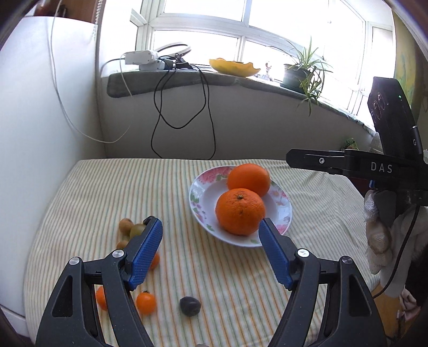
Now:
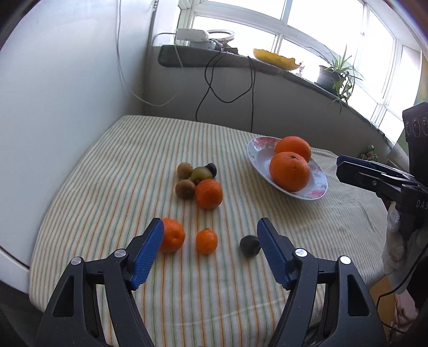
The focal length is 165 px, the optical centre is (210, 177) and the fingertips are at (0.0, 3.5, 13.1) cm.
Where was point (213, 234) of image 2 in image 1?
[151, 297]
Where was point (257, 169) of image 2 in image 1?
[197, 218]
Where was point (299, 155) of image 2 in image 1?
[250, 191]
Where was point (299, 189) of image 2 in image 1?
[251, 233]
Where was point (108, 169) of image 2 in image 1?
[63, 229]
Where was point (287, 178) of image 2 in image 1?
[233, 225]
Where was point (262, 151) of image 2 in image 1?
[212, 187]
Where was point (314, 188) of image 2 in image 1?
[276, 222]
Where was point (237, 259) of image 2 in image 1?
[179, 317]
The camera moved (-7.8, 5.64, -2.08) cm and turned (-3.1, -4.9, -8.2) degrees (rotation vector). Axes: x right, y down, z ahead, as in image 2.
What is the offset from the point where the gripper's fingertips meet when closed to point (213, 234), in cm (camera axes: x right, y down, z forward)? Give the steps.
Match in image 1: (151, 297)
Lens distortion: too large to triangulate
Estimated depth ≈ 17.2 cm
Right of the camera ≈ 0.3 cm
Down from the camera ≈ 6.3 cm
Offset = (right, down, depth) - fingertips = (0.3, 6.3, 17.2) - (0.0, 3.5, 13.1) = (0.3, 2.8, 4.1) cm
If I closed now, would that point be between the fingertips? no
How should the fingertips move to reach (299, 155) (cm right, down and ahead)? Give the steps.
Match in image 1: (250, 191)
Lens distortion: too large to triangulate
Estimated depth ≈ 25.2 cm
Right of the camera ≈ 15.2 cm
Down from the camera ≈ -3.8 cm
Offset = (right, down, depth) - fingertips = (15.2, -3.8, 25.2) - (0.0, 3.5, 13.1) = (15.2, -7.3, 12.1) cm
If I closed now, would that point be between the fingertips? no
